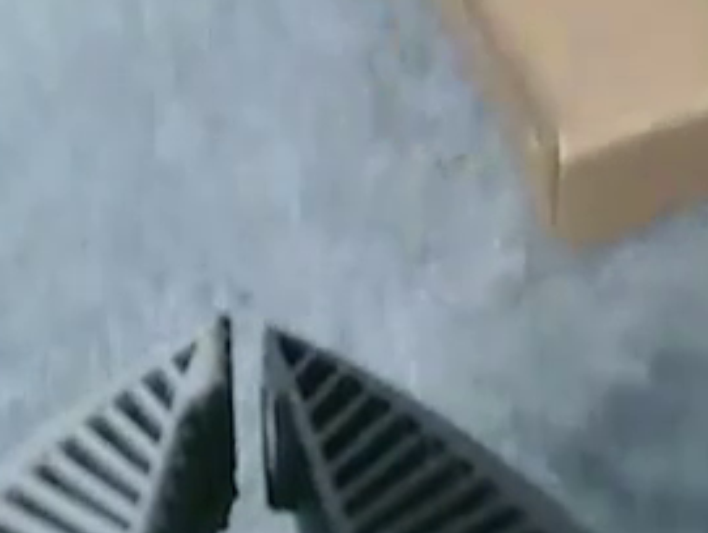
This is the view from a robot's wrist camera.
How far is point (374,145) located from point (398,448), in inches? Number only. 7.5
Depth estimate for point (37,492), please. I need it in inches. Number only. 3.8
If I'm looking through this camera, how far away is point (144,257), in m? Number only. 0.284
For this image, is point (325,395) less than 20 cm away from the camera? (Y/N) Y
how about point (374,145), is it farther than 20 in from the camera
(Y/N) N
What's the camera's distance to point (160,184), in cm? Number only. 29.3
